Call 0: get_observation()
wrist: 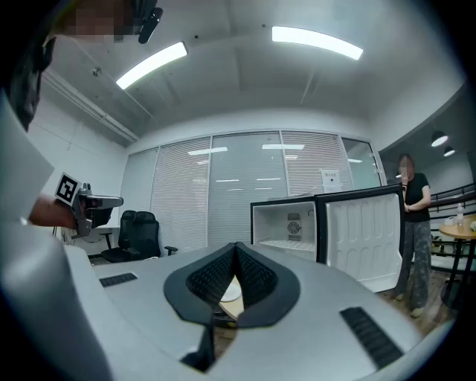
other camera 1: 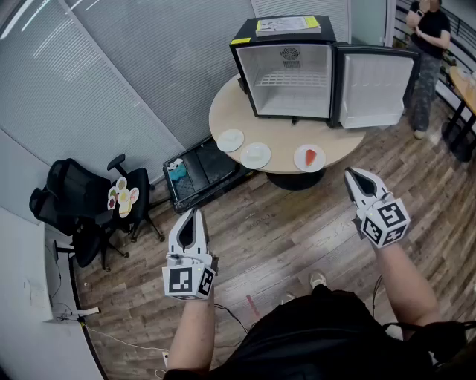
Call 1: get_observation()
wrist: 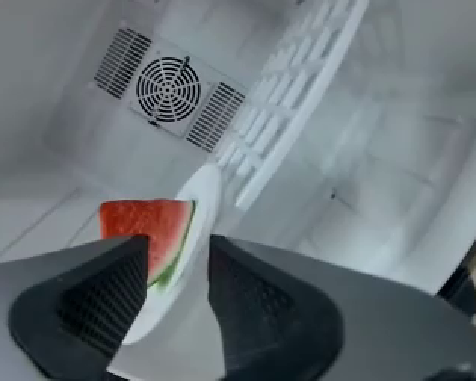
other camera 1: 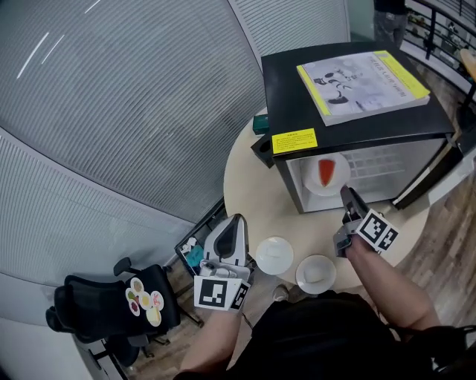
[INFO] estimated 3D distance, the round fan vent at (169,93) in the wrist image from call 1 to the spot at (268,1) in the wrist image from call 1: 17 centimetres
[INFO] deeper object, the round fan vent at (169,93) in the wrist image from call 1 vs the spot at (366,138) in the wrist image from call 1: The spot at (366,138) in the wrist image from call 1
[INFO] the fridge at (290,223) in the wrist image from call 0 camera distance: 73 centimetres
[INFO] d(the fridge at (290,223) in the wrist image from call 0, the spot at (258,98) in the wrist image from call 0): 232 centimetres
